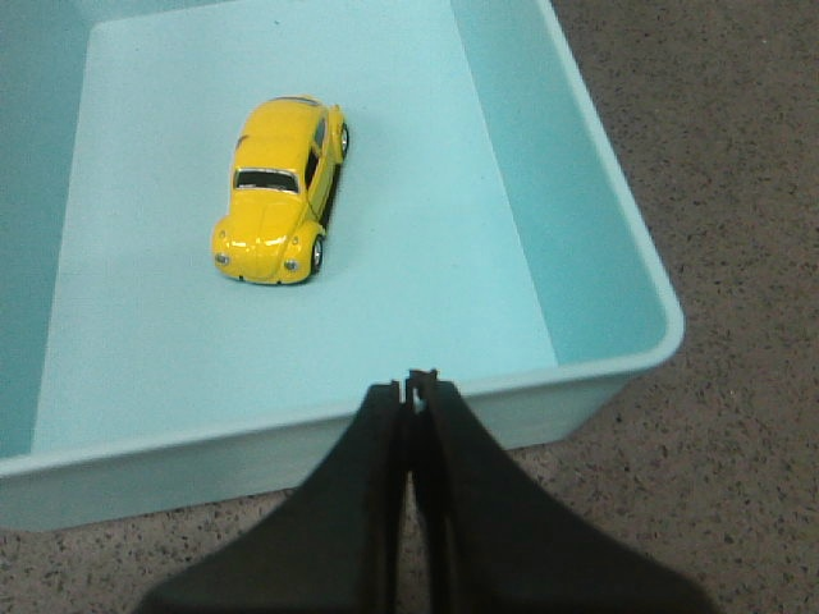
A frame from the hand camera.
10 centimeters wide hole, the yellow beetle pass or not
Reply YES or NO.
YES.
Checking: how far is the yellow beetle at x=279, y=192 from the blue box at x=602, y=371? Answer in cm.
17.3 centimeters.
Estimate the distance from the camera to the blue box. Answer in cm.
15.6 centimeters.
What's the overall length of the yellow beetle? Answer in cm.
9.1 centimeters.
